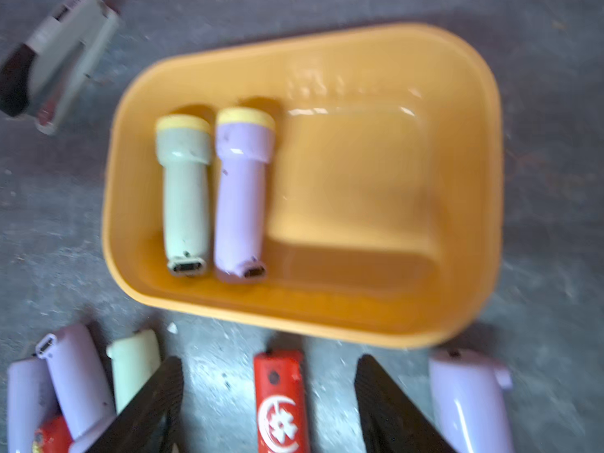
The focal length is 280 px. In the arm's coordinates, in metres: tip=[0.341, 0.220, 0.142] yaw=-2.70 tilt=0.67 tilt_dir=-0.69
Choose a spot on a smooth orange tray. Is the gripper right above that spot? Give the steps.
Smooth orange tray: at (383, 237)
Spot straight below the gripper: (302, 330)
Error right in the picture ≈ 0.049 m
Error up in the picture ≈ 0.052 m
Picture right, in the arm's axes = (cos(yaw), sin(yaw)) = (cos(-2.70), sin(-2.70)) = (-0.904, -0.427)
Picture up, in the arm's axes = (-sin(yaw), cos(yaw)) = (0.427, -0.904)
Move = error right × picture right + error up × picture up = 0.049 × (-0.904, -0.427) + 0.052 × (0.427, -0.904) = (-0.022, -0.068) m
Goal = tip + move = (0.341, 0.220) + (-0.022, -0.068) = (0.319, 0.152) m
Length of the move = √((-0.022)² + (-0.068)²) = 0.071 m
Lined up (within 0.02 m)? 0.071 ≥ 0.02, so no
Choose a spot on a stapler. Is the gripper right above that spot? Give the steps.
Stapler: at (36, 85)
Spot straight below the gripper: (302, 330)
Error right in the picture ≈ -0.278 m
Error up in the picture ≈ 0.201 m
Picture right, in the arm's axes = (cos(yaw), sin(yaw)) = (cos(-2.70), sin(-2.70)) = (-0.904, -0.427)
Picture up, in the arm's axes = (-sin(yaw), cos(yaw)) = (0.427, -0.904)
Move = error right × picture right + error up × picture up = -0.278 × (-0.904, -0.427) + 0.201 × (0.427, -0.904) = (0.337, -0.063) m
Goal = tip + move = (0.341, 0.220) + (0.337, -0.063) = (0.678, 0.157) m
Length of the move = √(0.337² + (-0.063)²) = 0.343 m
Lined up (within 0.02 m)? 0.343 ≥ 0.02, so no
